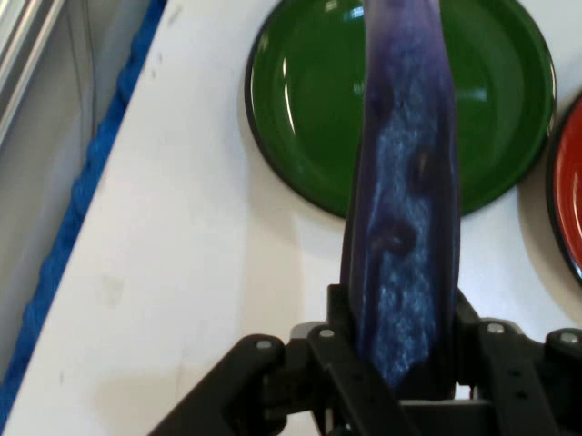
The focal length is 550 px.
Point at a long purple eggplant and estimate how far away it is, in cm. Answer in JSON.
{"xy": [401, 240], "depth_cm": 15.3}
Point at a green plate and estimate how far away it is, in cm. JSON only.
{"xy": [306, 68], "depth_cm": 43.4}
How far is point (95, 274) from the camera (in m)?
0.410
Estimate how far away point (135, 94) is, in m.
0.443
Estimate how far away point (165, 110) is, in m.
0.438
